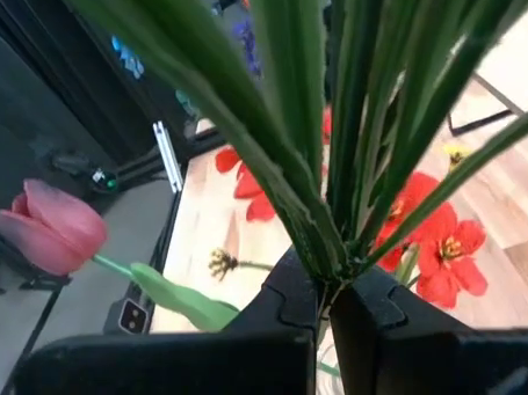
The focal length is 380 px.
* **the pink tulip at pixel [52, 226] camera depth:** 17.4 cm
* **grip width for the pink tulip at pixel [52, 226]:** 4.5 cm
